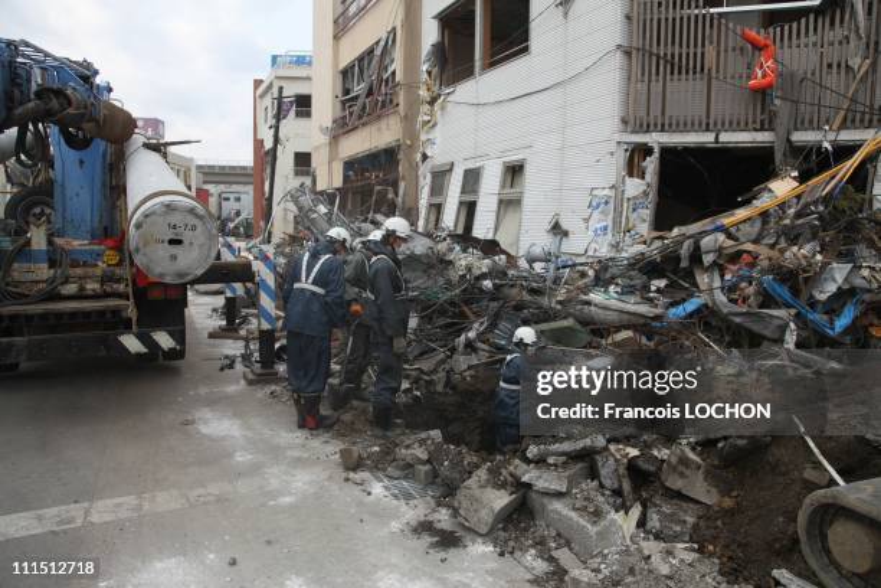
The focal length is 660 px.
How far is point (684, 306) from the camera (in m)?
6.266
